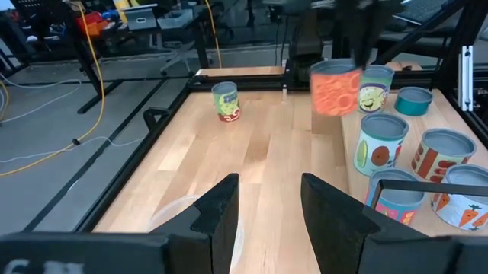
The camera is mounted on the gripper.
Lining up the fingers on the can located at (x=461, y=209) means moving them twenty-six centimetres to the right and thirteen centimetres down.
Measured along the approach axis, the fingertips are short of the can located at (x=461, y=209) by sixteen centimetres.
